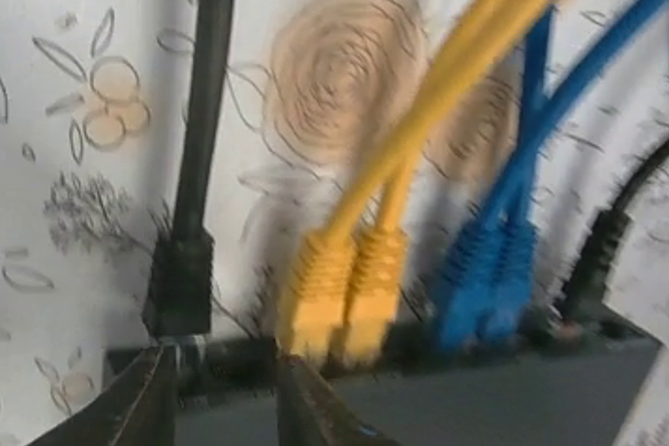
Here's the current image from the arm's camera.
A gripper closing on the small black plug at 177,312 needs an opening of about 1.3 cm.
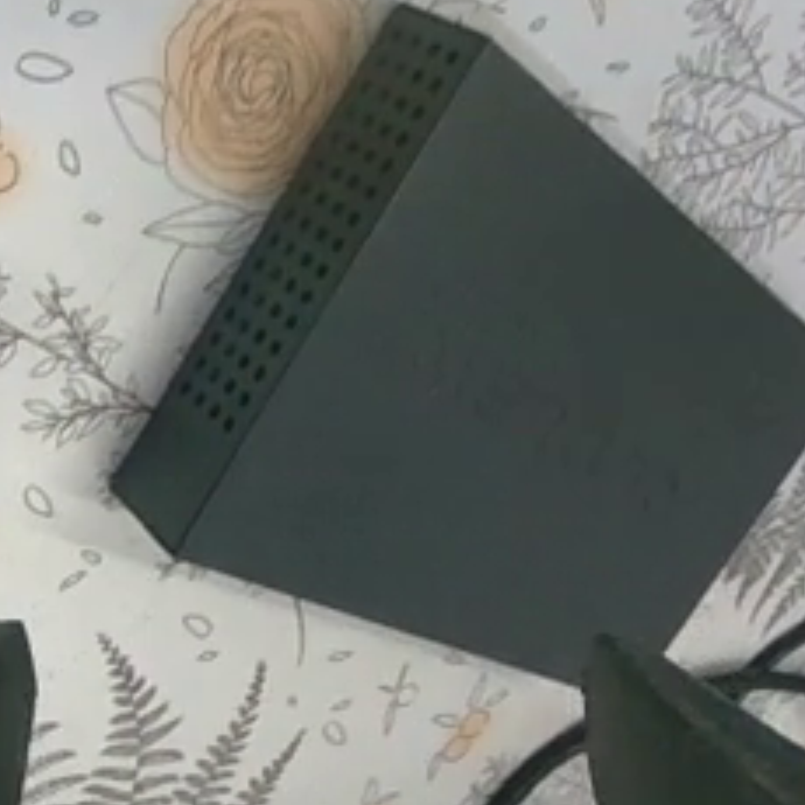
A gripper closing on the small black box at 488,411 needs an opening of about 9.6 cm.
